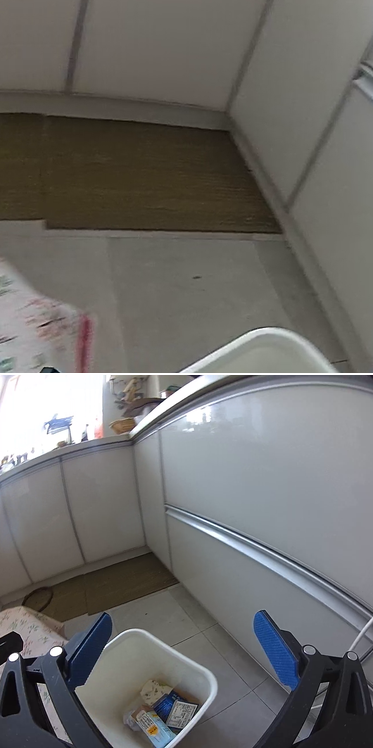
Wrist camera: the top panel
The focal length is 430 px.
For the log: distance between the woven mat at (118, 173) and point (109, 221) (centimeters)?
15.6
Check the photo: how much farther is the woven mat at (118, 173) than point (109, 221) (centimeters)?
12.4
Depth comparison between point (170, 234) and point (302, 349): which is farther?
point (170, 234)
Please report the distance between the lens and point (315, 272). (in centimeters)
75.9
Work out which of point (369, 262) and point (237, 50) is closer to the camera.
point (369, 262)
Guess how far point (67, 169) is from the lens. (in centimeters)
87.9
